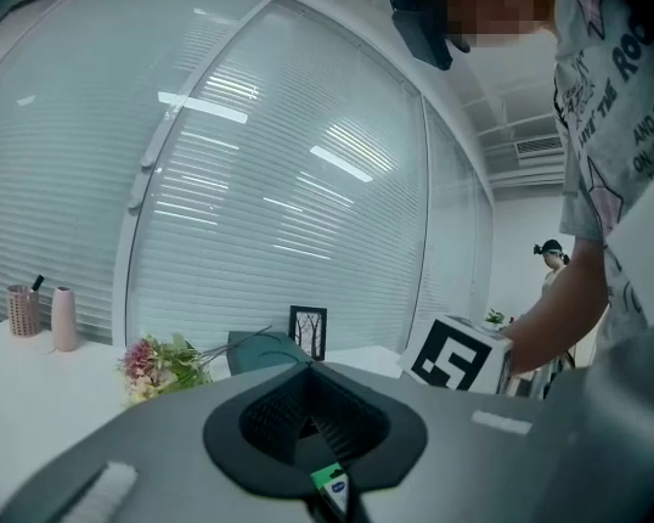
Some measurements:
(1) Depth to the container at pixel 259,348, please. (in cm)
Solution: About 34.1 centimeters.
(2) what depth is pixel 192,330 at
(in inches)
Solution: That's 14.5 inches.
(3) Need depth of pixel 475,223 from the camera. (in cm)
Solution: It's 161.1 centimeters away.
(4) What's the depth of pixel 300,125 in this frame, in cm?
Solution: That's 52.3 centimeters.
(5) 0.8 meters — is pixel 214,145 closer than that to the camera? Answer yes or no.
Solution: yes
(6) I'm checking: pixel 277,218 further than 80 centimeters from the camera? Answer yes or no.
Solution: no
